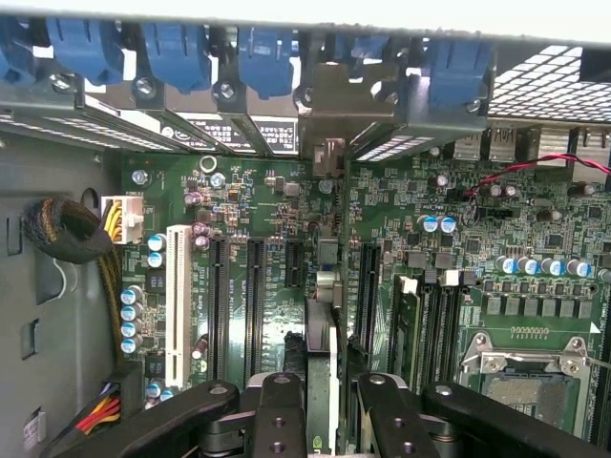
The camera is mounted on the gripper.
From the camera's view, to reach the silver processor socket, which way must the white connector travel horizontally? right
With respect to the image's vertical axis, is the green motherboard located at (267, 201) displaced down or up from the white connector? up
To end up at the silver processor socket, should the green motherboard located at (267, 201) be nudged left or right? right
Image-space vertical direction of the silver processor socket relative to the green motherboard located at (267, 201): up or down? down
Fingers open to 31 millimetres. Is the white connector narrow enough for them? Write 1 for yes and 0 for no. 1
